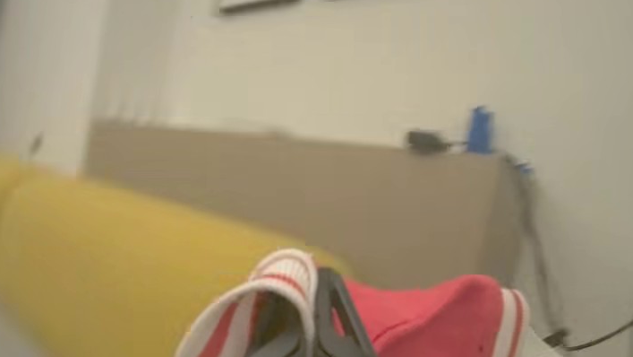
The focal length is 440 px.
If I'm looking through this camera, how far away is the surface at (493, 204)?
2.3 ft
Hey, which is nearer the camera, the surface at (369, 86) or the surface at (543, 56)?
the surface at (543, 56)
10 ft: is the surface at (58, 96) farther than that from the camera? Yes or no?
no
Between the surface at (375, 13) and the surface at (110, 4), what's closest to the camera?
the surface at (375, 13)
